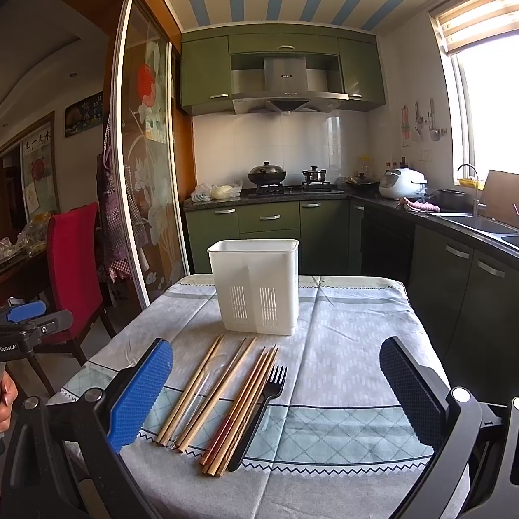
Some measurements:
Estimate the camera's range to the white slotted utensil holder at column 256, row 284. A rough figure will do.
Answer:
41cm
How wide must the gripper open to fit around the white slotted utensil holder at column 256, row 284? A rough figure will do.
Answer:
14cm
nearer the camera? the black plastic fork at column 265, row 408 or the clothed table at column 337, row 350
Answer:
the black plastic fork
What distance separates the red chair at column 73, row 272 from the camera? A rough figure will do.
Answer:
93cm
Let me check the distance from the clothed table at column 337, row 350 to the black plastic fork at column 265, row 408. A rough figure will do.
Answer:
16cm
